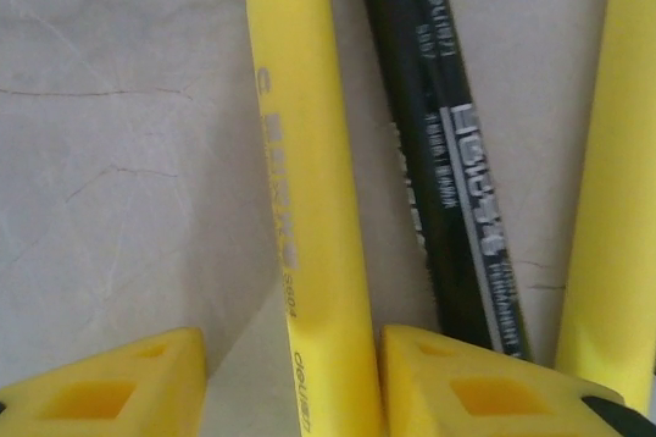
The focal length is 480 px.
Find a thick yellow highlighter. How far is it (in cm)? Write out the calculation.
Location: (289, 9)
Edge pixels: (268, 173), (349, 163)
Size in pixels = sqrt((349 - 268)^2 + (173 - 163)^2) = 82 px
True size ≈ 1.4 cm
Depth = focal length * true size / size in pixels = 480 * 1.4 / 82 = 8.2 cm
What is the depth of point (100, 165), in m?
0.09
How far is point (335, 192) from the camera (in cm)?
8.0
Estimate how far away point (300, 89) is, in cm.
7.9
